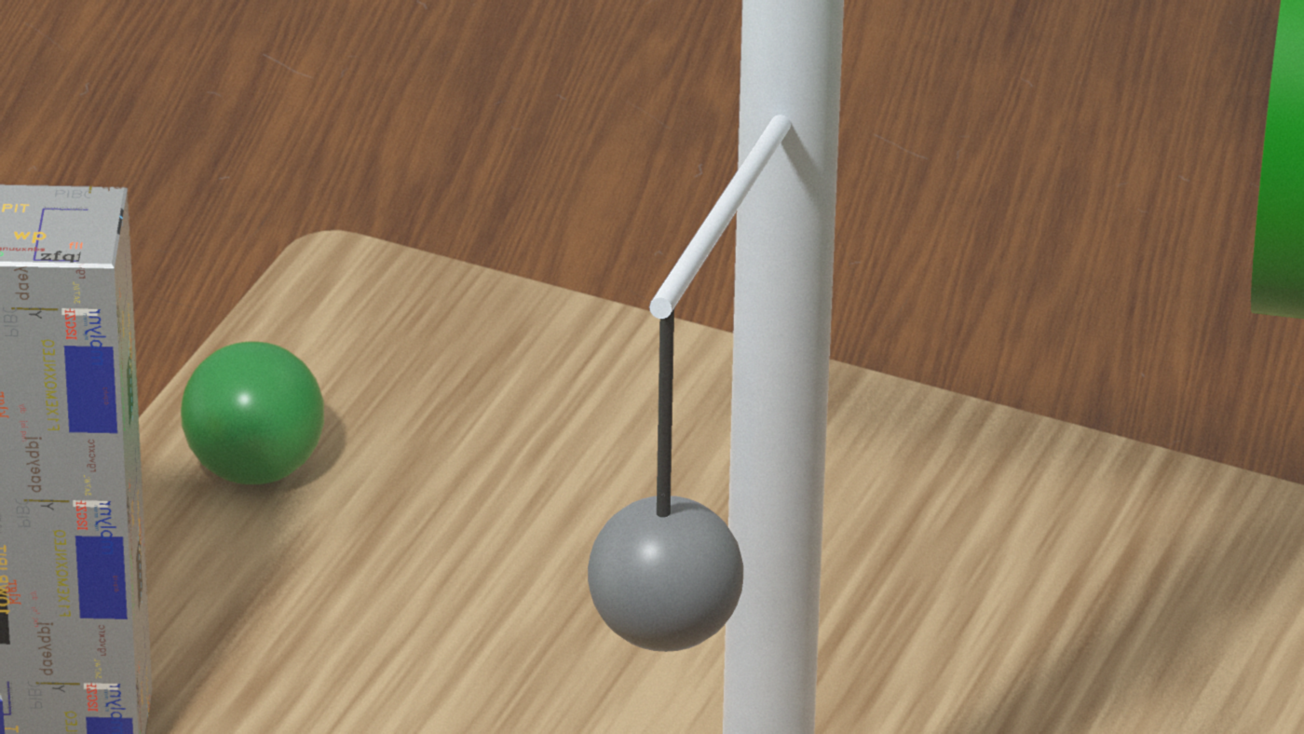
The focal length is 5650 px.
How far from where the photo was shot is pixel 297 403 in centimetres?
173.8

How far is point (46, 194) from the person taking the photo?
156.8 cm

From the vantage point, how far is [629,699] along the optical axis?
1.679 metres

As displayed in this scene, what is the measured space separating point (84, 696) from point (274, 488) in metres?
0.149

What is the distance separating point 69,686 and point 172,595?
0.307ft

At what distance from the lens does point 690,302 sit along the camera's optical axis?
184.5 cm

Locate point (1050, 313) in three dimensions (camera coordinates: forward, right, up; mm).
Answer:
(1843, 130, 17)

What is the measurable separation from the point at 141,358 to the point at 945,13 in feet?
1.120

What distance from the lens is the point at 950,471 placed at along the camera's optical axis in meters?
1.772

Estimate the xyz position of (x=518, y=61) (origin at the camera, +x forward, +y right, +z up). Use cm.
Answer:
(196.0, -4.6, 10.6)

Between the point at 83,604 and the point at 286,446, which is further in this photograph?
the point at 286,446

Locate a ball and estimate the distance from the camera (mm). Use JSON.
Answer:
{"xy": [252, 413], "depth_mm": 1732}

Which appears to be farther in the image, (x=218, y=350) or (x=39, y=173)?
(x=39, y=173)

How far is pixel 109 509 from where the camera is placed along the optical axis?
5.217 ft

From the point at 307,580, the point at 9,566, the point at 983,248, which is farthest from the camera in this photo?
the point at 983,248

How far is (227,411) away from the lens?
1.733 meters

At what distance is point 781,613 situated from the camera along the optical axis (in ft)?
4.981

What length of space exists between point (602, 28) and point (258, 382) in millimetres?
292
